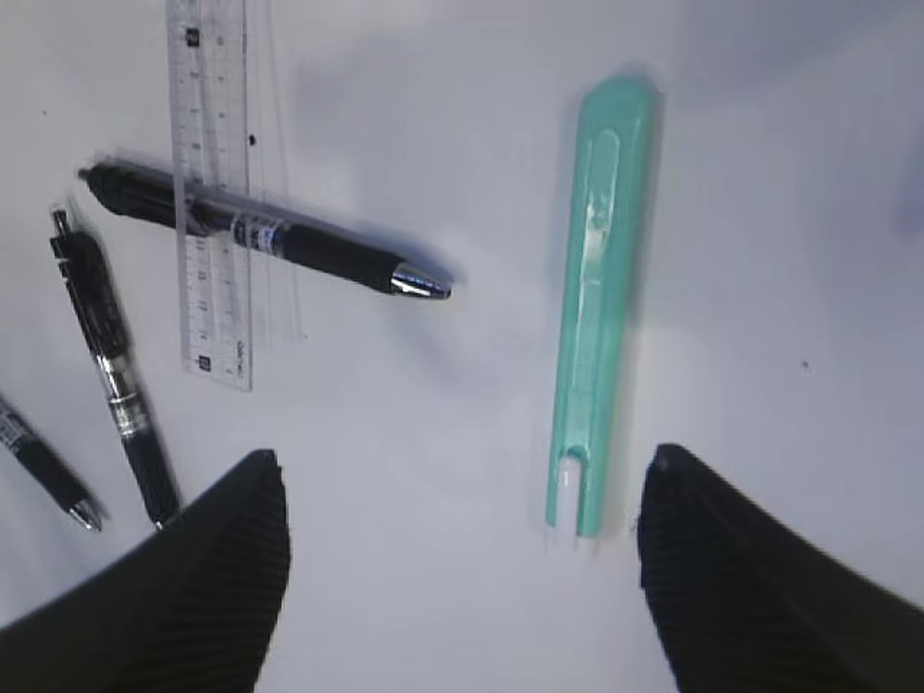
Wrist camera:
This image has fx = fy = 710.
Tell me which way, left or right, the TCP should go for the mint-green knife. right
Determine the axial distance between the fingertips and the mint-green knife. 5.9 centimeters
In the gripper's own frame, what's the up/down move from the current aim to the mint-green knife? up 0.6 centimeters
